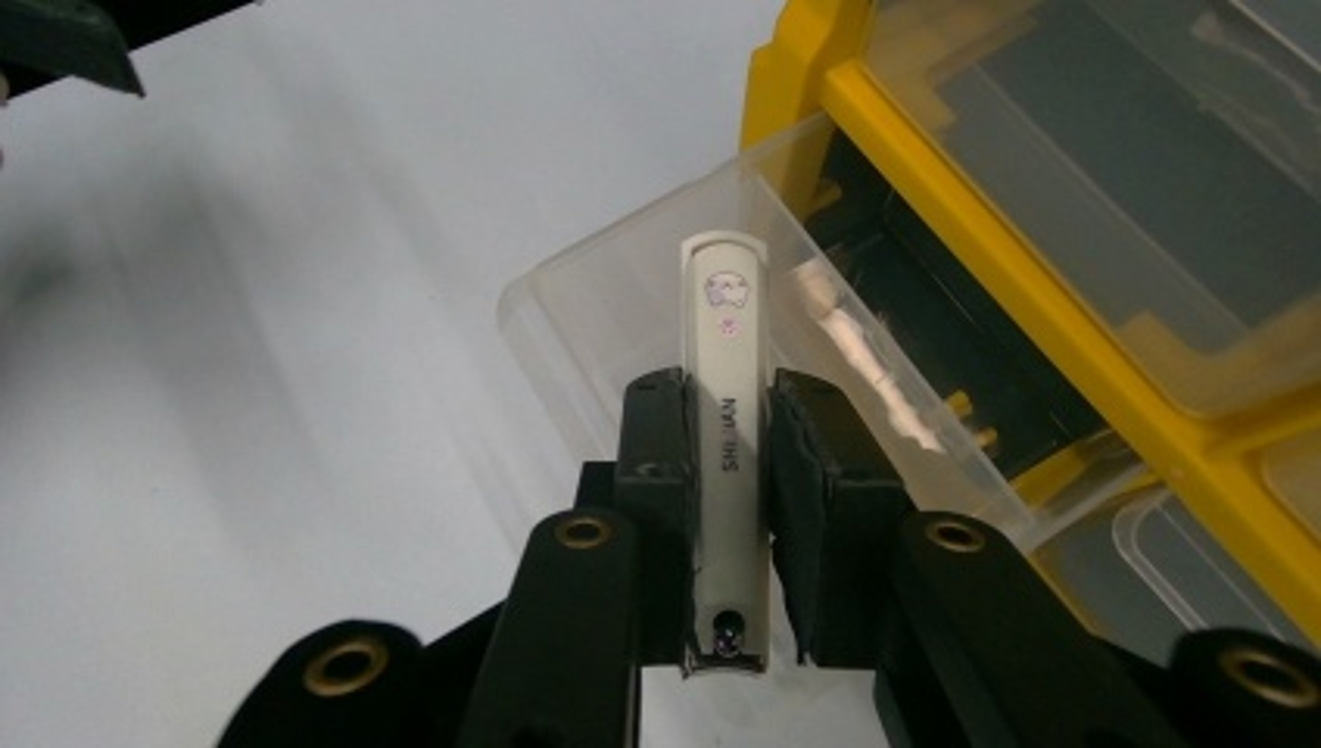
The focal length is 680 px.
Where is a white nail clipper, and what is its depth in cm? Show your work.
Location: (721, 254)
Edges: (723, 232), (728, 668)
Size in pixels = sqrt((728 - 723)^2 + (668 - 232)^2) = 436 px
True size ≈ 5.9 cm
Depth = focal length * true size / size in pixels = 680 * 5.9 / 436 = 9.2 cm
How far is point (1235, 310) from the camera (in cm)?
12.1
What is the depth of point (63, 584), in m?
0.246
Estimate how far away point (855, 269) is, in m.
0.261
